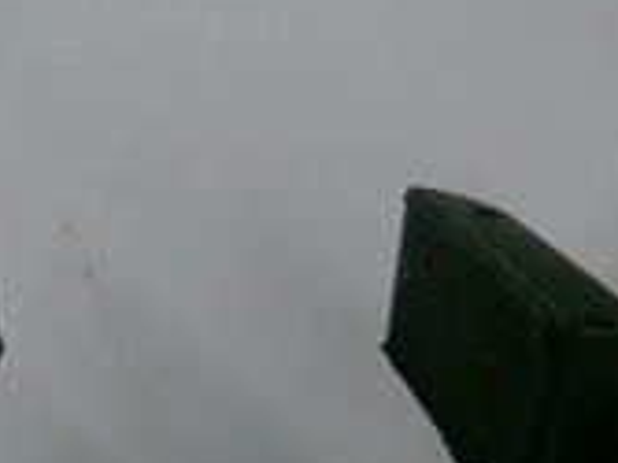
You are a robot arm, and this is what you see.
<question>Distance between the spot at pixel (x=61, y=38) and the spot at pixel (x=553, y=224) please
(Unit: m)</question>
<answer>0.141</answer>
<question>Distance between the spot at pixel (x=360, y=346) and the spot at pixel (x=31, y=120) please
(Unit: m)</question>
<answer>0.105</answer>
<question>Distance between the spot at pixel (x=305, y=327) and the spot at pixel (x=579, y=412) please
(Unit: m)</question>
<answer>0.110</answer>
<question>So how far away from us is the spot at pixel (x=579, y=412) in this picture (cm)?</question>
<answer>8.1</answer>
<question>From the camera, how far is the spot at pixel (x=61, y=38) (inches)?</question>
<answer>8.9</answer>
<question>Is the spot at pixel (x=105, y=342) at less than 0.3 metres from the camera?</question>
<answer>yes</answer>
